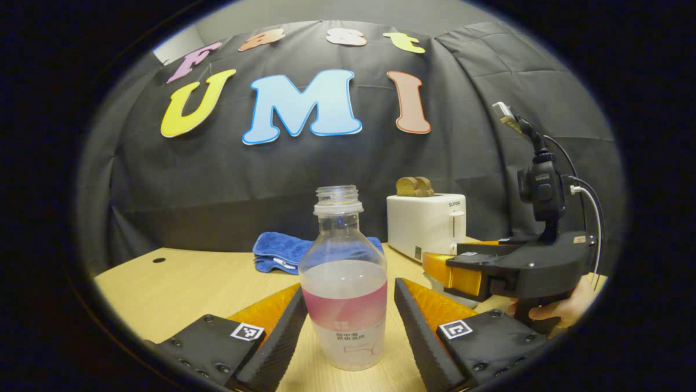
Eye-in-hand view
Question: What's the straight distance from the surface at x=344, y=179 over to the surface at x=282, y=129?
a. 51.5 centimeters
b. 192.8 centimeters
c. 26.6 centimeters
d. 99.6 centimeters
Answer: c.

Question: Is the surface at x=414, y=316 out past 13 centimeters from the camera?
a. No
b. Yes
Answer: a.

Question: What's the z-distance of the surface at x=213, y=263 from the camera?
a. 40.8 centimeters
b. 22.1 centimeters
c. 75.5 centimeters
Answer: a.

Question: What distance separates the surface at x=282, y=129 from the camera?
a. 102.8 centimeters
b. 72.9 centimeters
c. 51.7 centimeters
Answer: c.

